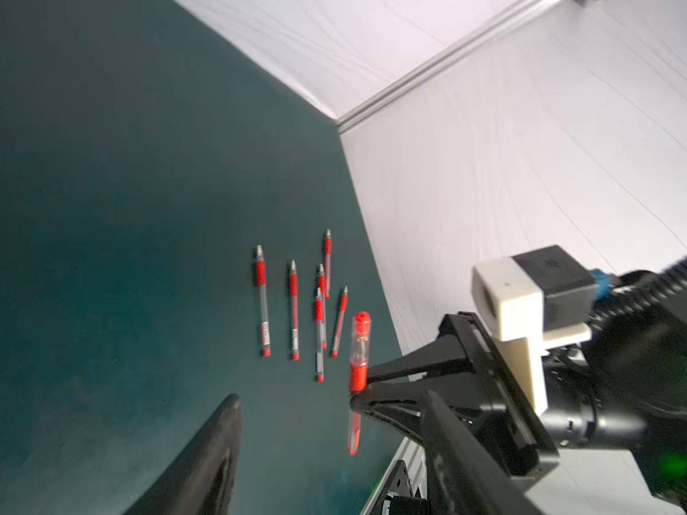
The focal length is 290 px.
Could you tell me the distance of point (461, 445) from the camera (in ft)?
0.25

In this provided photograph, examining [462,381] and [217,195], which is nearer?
[462,381]

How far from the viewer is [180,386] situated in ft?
0.85

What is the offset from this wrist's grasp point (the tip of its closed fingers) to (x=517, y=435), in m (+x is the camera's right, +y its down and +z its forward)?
(0.107, 0.051, 0.082)

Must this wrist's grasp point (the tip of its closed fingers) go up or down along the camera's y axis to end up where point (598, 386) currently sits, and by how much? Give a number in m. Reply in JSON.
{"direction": "down", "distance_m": 0.032}

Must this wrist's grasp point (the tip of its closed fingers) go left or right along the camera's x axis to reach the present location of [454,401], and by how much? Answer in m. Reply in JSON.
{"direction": "right", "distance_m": 0.074}

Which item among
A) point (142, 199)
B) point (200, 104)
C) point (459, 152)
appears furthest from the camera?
point (459, 152)

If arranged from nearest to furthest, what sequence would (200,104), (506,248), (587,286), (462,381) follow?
(587,286) → (462,381) → (200,104) → (506,248)

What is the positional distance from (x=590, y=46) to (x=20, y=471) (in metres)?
0.94

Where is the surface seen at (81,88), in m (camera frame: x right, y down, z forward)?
(-0.241, -0.145, 0.249)

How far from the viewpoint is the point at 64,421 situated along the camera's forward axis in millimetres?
188

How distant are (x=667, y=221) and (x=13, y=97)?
882mm

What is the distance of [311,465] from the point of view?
0.37m

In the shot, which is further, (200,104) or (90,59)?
(200,104)

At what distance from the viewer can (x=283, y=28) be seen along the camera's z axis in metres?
0.49

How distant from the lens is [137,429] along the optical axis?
0.22m

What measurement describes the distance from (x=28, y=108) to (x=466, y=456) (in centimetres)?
34.8

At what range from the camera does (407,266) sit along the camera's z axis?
0.75 m

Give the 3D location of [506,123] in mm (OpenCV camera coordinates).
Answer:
(357, -278, 645)

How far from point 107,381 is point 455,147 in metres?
0.74

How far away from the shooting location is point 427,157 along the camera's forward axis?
2.387 feet

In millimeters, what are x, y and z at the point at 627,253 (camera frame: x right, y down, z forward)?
(520, -8, 553)

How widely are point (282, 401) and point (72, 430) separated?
20.4 centimetres

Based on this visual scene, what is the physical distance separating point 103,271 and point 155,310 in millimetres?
51

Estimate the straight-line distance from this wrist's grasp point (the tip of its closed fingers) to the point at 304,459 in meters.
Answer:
0.32

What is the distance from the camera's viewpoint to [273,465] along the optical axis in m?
0.32

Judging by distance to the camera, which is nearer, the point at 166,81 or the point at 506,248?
the point at 166,81
